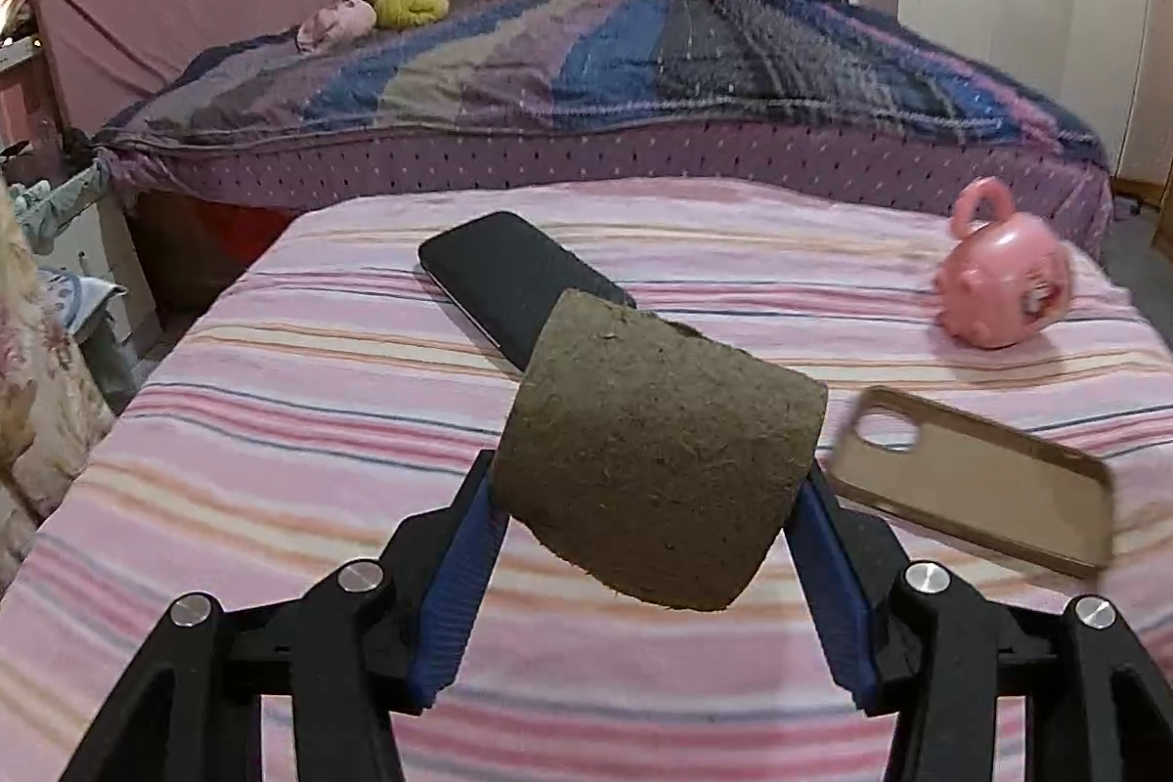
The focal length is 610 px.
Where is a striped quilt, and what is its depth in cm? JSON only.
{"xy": [628, 778], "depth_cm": 15.1}
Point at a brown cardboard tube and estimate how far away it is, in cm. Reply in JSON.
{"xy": [654, 456], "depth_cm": 10.3}
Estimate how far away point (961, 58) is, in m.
1.204
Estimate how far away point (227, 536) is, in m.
0.215
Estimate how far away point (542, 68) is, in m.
0.957
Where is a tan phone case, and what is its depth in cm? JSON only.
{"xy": [1008, 492], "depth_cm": 24.1}
